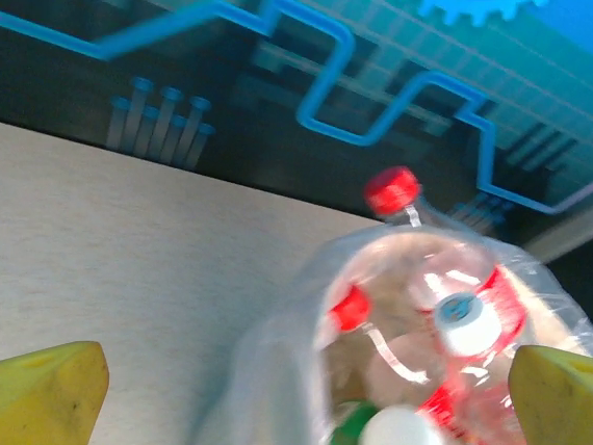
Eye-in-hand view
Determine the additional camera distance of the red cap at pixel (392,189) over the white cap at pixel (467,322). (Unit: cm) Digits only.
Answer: 3.4
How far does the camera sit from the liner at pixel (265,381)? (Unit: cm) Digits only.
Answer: 21.0
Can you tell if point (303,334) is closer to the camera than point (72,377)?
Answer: no
